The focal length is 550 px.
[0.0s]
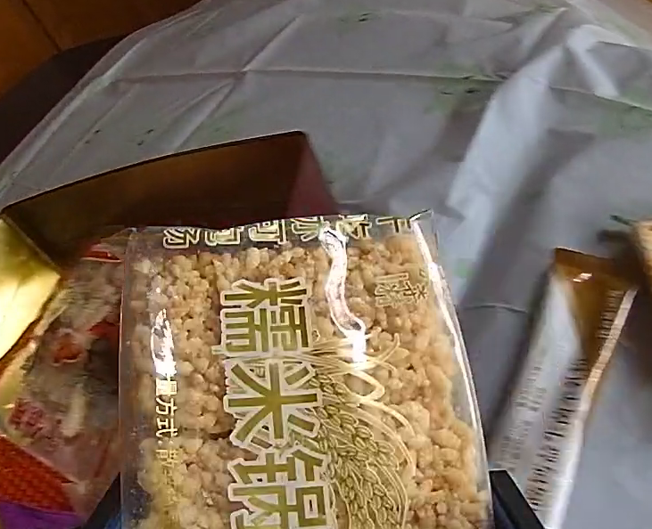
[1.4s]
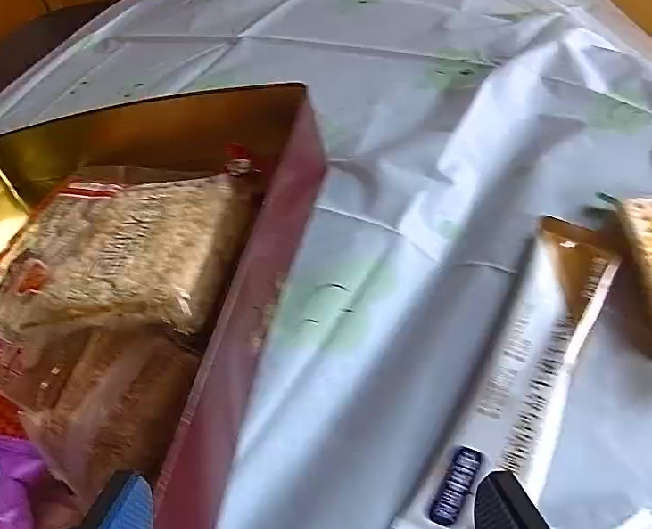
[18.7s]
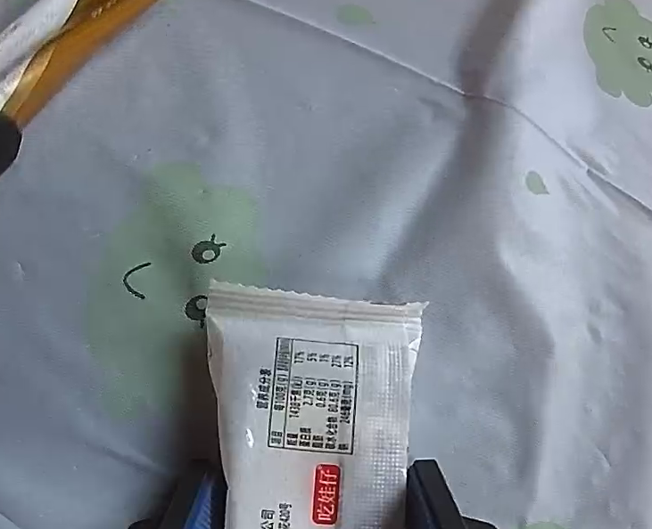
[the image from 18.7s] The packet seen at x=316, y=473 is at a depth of 11 cm.
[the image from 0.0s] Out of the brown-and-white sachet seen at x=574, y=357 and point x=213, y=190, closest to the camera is the brown-and-white sachet seen at x=574, y=357.
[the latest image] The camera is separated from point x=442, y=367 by 13 cm.
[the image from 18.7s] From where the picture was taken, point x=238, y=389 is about 11 cm away.
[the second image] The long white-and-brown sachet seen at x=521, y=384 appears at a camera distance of 19 cm.
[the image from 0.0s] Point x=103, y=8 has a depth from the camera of 97 cm.
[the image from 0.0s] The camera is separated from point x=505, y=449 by 19 cm.
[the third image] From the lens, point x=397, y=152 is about 15 cm away.
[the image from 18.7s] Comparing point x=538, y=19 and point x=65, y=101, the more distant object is point x=538, y=19.
